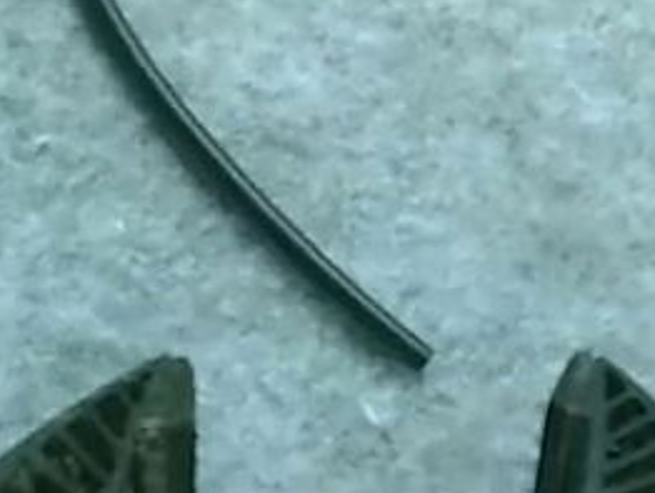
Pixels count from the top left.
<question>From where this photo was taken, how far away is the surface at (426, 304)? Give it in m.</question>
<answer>Around 0.133 m</answer>
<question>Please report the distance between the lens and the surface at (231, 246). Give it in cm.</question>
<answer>Around 12.9 cm</answer>
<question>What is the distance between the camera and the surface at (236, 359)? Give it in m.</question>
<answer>Around 0.130 m</answer>
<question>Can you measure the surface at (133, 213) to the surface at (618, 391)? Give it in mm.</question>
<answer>Around 56 mm</answer>
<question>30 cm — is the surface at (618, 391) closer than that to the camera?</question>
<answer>Yes</answer>
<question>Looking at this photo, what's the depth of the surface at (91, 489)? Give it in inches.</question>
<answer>Around 4.1 in</answer>
